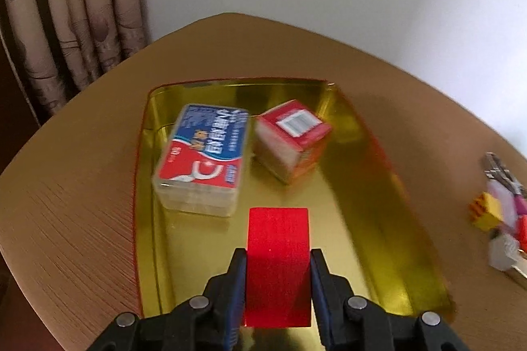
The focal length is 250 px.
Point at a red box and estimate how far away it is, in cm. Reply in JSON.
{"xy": [291, 138], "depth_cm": 18.2}
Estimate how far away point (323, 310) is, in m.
0.079
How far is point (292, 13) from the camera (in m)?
0.437
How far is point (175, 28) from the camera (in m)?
0.552
